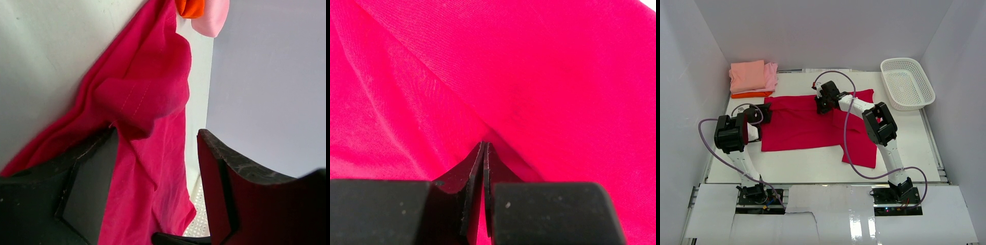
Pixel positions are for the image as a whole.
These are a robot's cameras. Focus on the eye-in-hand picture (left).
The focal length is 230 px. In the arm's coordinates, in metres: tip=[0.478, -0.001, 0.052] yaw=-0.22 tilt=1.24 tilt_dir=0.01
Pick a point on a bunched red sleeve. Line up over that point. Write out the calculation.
Bunched red sleeve: at (145, 99)
Where the gripper would land: (137, 128)
Offset right in the image ≈ -0.008 m (measured parallel to the ground, though from here the point appears right of the landing spot)
Offset up in the image ≈ 0.033 m
Image right, in the arm's axes = (cos(yaw), sin(yaw)) = (cos(-0.22), sin(-0.22)) = (0.976, -0.218)
Image up, in the arm's axes = (-sin(yaw), cos(yaw)) = (0.218, 0.976)
Move = offset right × image right + offset up × image up = -0.008 × (0.976, -0.218) + 0.033 × (0.218, 0.976) = (-0.001, 0.034) m
Target = tip + move = (0.478, -0.001) + (-0.001, 0.034) = (0.477, 0.033) m
Length of the move = √((-0.001)² + 0.034²) = 0.034 m
Lined up before the move (within 0.02 m)? 0.034 ≥ 0.02, so no
